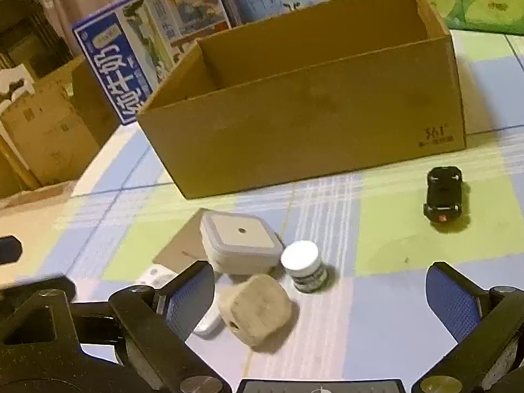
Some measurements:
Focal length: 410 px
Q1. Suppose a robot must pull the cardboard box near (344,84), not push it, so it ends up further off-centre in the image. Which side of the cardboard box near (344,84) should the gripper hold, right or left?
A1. right

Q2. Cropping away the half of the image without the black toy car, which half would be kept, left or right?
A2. right

